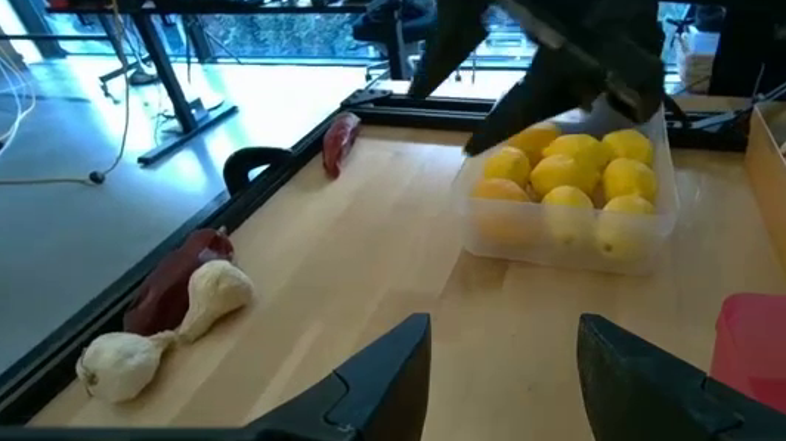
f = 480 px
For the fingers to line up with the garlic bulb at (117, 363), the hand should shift 24 cm left.
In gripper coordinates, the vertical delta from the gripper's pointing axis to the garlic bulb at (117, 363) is 12 cm down.
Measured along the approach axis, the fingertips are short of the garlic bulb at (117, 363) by 17 cm.
